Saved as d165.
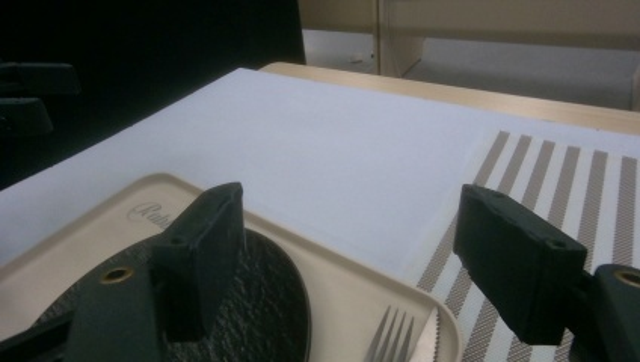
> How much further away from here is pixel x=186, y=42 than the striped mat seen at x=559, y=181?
approximately 72.7 centimeters
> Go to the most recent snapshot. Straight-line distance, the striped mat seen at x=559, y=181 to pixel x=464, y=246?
approximately 28.7 centimeters
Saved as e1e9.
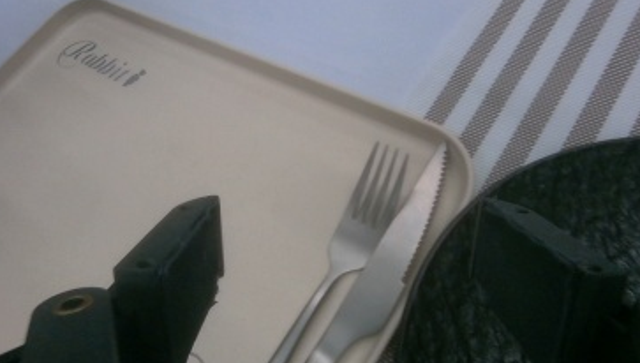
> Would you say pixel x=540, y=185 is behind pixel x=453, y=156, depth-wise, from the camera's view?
no
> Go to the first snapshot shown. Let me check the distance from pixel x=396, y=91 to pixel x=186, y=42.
approximately 81.3 centimeters
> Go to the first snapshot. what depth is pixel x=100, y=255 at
approximately 31.2 centimeters
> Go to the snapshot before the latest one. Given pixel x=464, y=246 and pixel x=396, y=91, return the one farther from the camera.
pixel x=396, y=91
